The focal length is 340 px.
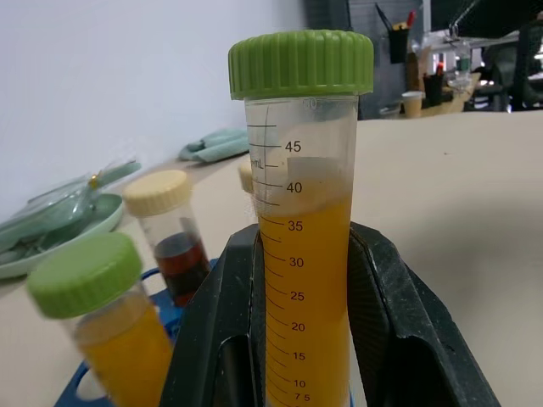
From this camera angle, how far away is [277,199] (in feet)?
0.259

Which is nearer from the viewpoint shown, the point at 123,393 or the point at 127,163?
the point at 123,393

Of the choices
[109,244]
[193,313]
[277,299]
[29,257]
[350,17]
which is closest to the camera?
[193,313]

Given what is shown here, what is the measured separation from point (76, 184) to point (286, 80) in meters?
0.436

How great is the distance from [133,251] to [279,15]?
105.3 cm

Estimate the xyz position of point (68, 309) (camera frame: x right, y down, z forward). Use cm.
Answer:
(-5.9, 3.0, 9.7)

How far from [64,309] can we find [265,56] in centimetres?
9.0

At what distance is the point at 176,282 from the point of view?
18.1cm

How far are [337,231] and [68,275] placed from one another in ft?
0.259

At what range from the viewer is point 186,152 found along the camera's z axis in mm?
683

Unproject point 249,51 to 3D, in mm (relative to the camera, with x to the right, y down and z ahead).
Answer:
(-4, -32, 68)

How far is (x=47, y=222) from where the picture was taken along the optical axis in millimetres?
380

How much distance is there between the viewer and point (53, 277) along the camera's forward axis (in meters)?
0.100

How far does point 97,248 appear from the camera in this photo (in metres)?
0.110

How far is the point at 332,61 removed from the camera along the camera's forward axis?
0.066 meters

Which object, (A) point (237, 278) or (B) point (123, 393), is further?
(B) point (123, 393)

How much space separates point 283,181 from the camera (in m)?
0.077

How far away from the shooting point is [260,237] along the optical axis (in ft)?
0.292

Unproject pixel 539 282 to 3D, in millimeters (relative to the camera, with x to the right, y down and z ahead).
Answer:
(165, 48, 202)

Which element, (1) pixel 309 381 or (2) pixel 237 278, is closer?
(2) pixel 237 278

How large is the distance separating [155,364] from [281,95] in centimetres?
10.0

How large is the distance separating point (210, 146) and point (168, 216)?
0.505 metres

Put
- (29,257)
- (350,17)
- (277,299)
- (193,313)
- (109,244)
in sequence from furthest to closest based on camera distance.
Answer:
(350,17) → (29,257) → (109,244) → (277,299) → (193,313)
